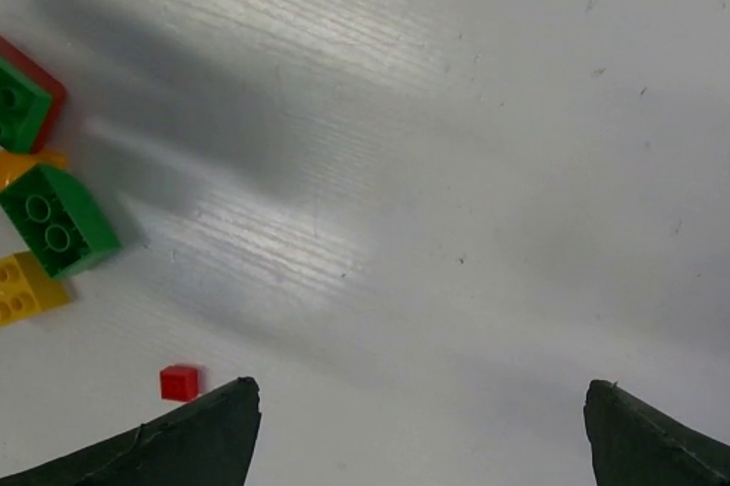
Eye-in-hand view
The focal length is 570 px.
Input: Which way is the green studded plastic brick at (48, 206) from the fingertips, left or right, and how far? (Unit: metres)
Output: 0.183 to the left
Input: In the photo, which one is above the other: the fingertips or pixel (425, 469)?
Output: the fingertips
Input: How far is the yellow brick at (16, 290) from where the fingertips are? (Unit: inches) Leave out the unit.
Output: 10.0
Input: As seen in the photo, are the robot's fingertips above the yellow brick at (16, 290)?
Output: no
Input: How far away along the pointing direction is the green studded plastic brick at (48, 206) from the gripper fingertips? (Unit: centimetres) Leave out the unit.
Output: 13.2
